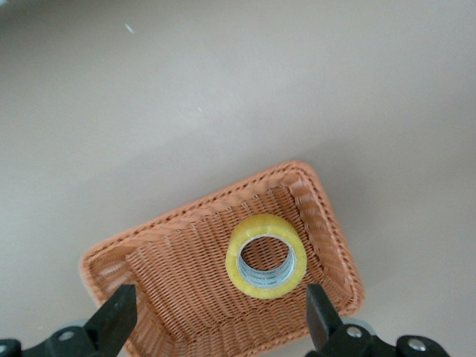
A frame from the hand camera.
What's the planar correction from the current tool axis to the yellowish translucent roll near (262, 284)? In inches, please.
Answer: 1.6 right, then 3.9 down
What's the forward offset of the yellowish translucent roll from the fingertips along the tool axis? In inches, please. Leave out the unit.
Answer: 8.7
